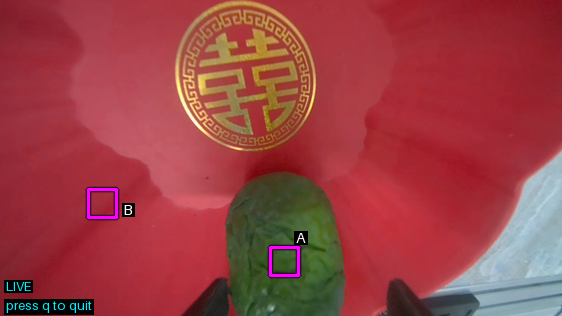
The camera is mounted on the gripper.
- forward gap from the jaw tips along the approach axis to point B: 2.3 cm.
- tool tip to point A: 2.0 cm.
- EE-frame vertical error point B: Up by 2.4 cm.
